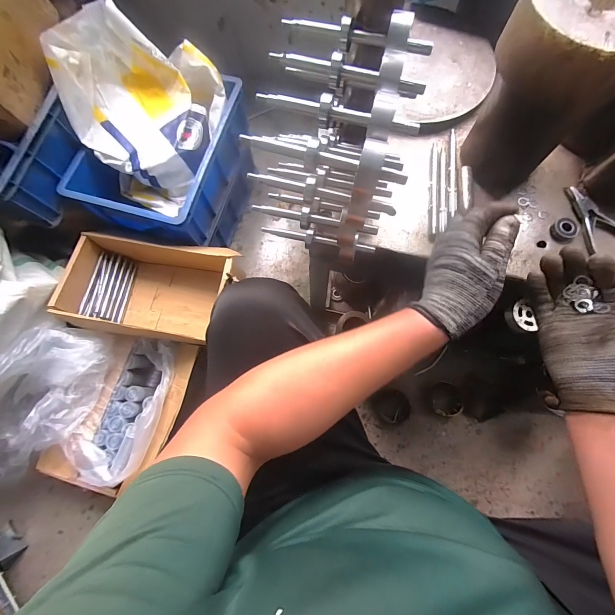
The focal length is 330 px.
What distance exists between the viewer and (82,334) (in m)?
0.737

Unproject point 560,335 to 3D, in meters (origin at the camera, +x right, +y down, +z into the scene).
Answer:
(0.266, 0.030, 0.342)

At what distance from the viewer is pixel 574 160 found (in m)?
0.514

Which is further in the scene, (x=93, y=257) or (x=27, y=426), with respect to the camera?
(x=93, y=257)

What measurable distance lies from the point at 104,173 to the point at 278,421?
0.780 meters

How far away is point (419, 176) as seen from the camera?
20.23 inches

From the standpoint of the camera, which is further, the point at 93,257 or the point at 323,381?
the point at 93,257

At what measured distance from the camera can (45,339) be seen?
2.266ft

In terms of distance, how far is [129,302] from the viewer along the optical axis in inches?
32.20

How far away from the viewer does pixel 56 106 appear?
0.657 m

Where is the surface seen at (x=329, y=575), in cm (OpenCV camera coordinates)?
(1.7, 19.9, 24.9)

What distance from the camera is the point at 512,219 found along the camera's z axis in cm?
33.1

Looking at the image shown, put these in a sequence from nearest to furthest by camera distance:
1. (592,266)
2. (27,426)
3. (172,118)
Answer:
(592,266) → (27,426) → (172,118)

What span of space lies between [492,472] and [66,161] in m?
1.202

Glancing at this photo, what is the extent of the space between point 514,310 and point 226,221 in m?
0.712

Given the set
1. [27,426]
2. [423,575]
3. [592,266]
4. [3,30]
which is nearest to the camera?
[423,575]

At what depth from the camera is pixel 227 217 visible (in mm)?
901

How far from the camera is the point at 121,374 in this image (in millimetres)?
776

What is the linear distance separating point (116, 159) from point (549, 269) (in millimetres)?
853

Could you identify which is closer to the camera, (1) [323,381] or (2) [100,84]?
(1) [323,381]

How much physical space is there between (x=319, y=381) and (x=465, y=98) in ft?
1.697

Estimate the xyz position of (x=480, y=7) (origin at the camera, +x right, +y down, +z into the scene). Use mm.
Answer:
(350, -606, 648)

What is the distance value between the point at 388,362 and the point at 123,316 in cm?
69.9
